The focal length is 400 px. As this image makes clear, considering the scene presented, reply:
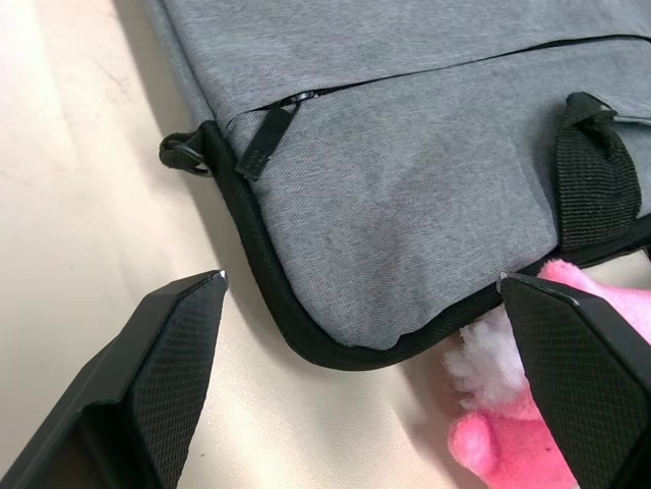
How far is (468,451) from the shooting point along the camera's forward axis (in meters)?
0.13

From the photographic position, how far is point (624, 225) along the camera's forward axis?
0.17 metres

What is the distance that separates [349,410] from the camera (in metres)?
0.14

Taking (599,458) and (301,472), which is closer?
(599,458)

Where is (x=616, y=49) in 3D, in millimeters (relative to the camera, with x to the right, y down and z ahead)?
(166, -111, 225)

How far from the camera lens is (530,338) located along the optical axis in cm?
8.9

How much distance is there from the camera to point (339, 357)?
5.13 inches

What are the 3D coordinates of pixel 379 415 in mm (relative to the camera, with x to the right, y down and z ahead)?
(20, 64, 148)

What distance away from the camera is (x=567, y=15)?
223 millimetres

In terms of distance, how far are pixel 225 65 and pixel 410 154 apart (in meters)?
0.08

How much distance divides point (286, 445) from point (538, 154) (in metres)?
0.16

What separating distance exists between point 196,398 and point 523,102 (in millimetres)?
181

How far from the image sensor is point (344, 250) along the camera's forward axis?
13.2cm

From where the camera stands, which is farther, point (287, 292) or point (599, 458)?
point (287, 292)

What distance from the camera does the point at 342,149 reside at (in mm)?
142

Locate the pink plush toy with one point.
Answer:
(514,446)

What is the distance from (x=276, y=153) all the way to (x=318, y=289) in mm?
49

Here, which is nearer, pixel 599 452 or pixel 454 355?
pixel 599 452
